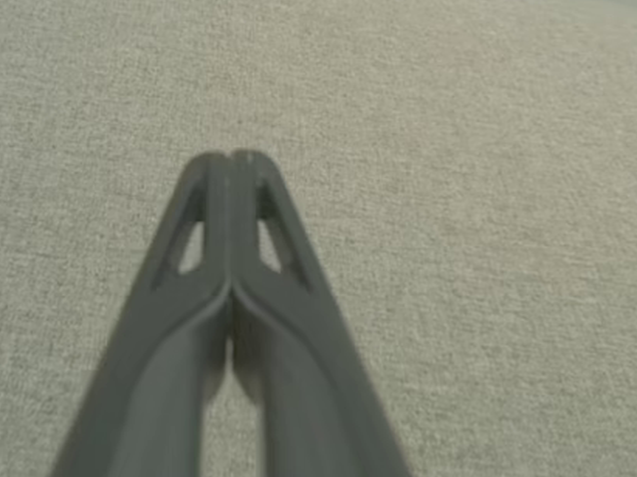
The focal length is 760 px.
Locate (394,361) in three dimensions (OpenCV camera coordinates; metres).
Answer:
(0.021, 0.034, 0.224)

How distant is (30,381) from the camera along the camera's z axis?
0.619 ft

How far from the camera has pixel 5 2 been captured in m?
0.295

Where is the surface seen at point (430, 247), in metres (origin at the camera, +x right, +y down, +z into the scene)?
(0.036, 0.002, 0.258)

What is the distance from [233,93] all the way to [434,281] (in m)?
0.104

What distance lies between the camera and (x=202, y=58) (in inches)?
11.78

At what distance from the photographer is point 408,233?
0.260 m

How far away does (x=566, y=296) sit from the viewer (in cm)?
26.1

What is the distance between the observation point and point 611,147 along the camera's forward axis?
32.9 centimetres

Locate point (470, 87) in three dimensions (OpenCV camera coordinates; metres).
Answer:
(0.066, -0.067, 0.337)

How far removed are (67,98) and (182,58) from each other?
5.5cm

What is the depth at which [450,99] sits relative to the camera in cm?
32.5

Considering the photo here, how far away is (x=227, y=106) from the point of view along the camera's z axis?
0.280m

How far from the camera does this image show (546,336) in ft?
0.809
